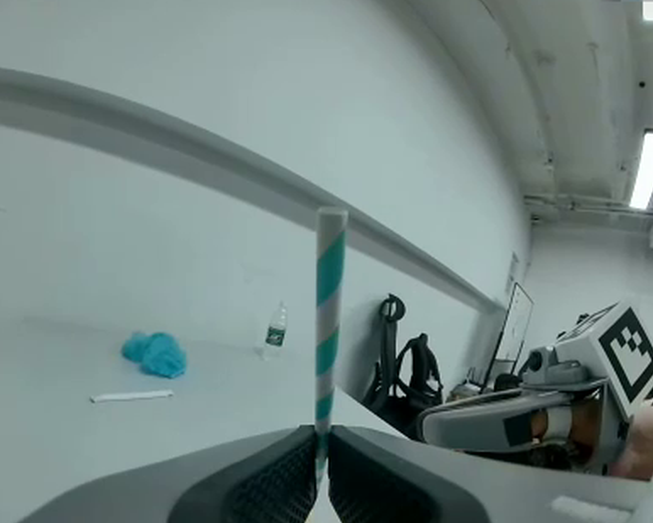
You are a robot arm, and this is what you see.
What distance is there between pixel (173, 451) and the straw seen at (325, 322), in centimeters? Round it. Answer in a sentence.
The actual distance between pixel (173, 451) and the straw seen at (325, 322) is close to 43cm.
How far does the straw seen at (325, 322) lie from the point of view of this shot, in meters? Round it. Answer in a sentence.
Looking through the camera, the straw seen at (325, 322) is about 0.08m away.
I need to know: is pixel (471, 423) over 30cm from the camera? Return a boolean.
false
